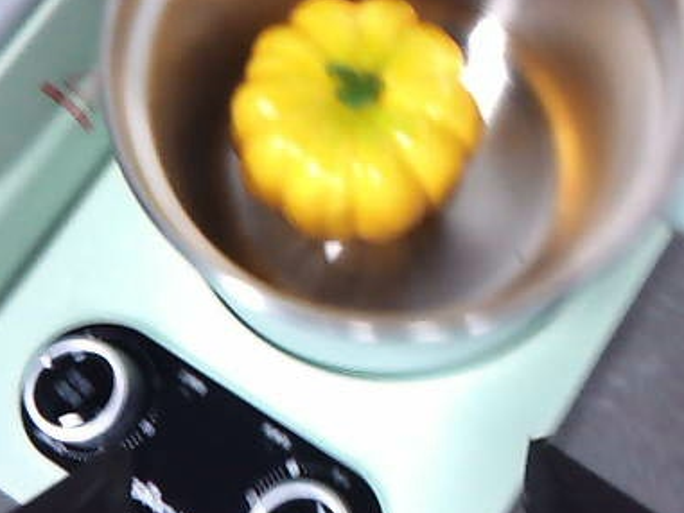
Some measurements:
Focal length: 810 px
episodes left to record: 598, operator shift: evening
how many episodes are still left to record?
598 episodes
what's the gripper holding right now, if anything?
nothing
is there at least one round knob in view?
yes, there is
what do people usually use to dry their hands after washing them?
a towel
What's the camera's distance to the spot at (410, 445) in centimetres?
About 26.5cm
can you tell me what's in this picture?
a yellow, ribbed, pumpkin-like thing sits inside a shiny metal pot on a mint green appliance with a black control panel and knobs.
